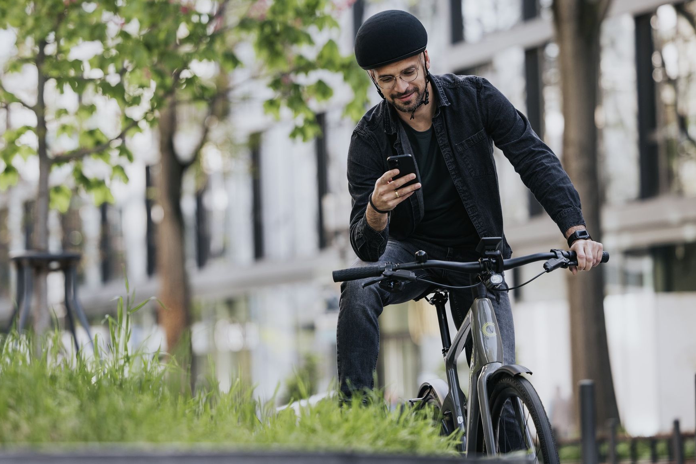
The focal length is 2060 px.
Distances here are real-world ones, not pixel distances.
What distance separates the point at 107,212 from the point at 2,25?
56917mm

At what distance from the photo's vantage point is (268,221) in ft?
186

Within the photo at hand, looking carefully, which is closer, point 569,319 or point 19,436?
point 19,436

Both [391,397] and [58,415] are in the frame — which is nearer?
[58,415]

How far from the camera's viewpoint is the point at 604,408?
76.2ft

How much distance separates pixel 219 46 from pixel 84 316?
506 centimetres

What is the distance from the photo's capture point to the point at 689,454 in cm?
1831

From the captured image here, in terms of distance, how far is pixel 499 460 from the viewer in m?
5.28

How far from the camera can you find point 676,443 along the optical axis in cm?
1248

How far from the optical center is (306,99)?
766 inches

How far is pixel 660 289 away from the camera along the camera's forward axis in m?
35.5

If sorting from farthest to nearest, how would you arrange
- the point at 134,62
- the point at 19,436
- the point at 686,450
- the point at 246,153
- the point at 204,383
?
the point at 246,153
the point at 686,450
the point at 134,62
the point at 204,383
the point at 19,436

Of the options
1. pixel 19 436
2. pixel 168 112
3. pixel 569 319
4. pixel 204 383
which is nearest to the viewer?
pixel 19 436

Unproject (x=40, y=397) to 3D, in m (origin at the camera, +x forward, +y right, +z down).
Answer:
(5.27, -0.79, 0.42)

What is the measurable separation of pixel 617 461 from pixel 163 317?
67.0 feet

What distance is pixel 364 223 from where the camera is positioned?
292 inches

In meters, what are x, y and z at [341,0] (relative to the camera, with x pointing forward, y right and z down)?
(21.83, -0.07, -2.45)

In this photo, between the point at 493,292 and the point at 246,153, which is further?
the point at 246,153

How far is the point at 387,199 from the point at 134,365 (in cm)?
105

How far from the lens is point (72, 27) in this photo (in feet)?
51.8

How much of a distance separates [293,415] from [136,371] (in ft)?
1.89

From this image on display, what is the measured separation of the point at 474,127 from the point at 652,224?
27.3 metres

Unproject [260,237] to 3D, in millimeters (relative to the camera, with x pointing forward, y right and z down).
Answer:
(56959, -2420, 161)
